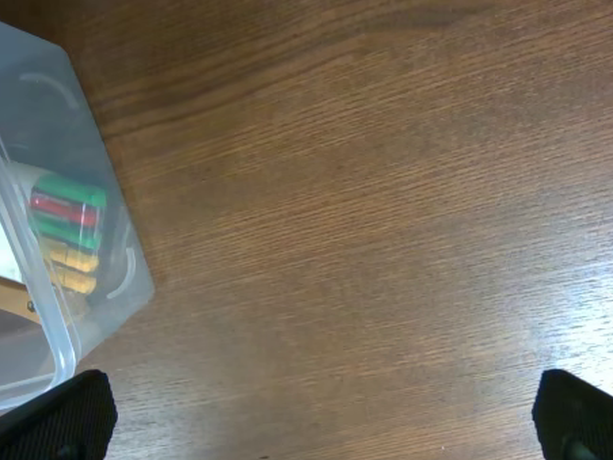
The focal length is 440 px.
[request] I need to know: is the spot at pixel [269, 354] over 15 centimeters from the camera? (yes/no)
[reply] yes
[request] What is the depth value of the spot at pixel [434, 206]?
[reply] 24.7 centimeters
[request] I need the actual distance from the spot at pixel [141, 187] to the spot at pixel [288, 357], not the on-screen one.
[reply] 14.1 centimeters
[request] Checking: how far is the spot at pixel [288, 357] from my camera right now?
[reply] 28.1 centimeters
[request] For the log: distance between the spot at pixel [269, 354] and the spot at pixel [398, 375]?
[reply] 8.2 centimeters
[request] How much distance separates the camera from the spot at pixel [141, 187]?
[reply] 27.6 centimeters
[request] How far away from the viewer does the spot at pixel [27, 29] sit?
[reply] 26.7 centimeters
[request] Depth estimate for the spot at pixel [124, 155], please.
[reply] 27.3 centimeters
